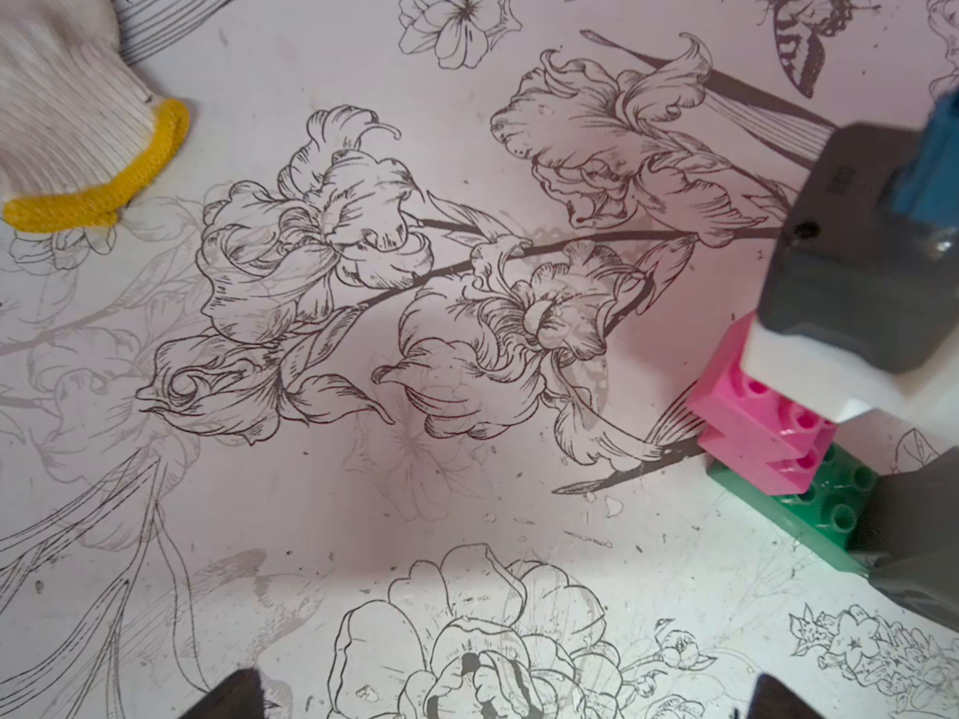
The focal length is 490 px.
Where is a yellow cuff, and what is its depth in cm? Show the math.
Position in the image: (53, 212)
Endpoints: (31, 232), (187, 130)
Size in the image = √((187 - 31)² + (232 - 130)²) = 186 px
Actual size ≈ 6.5 cm
Depth = focal length · actual size / size in the image = 490 · 6.5 / 186 = 17.1 cm
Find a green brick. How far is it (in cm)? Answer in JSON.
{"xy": [821, 514], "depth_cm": 17.4}
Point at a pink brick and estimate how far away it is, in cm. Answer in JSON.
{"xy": [743, 408], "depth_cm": 13.8}
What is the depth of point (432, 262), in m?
0.199
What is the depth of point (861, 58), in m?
0.235
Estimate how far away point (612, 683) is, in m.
0.178
